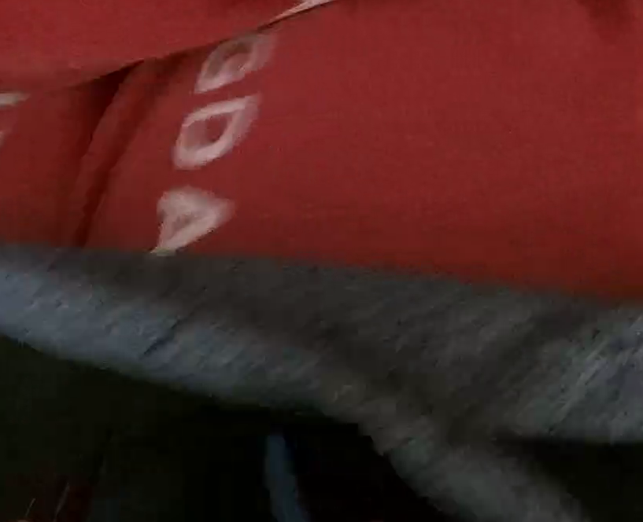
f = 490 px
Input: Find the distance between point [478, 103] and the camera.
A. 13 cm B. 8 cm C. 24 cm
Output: A
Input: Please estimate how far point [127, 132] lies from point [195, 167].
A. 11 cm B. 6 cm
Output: B
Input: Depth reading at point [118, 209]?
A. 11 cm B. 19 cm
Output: B
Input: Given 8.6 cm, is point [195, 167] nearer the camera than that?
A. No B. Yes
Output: A
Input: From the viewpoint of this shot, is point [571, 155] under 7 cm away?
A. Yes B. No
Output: B
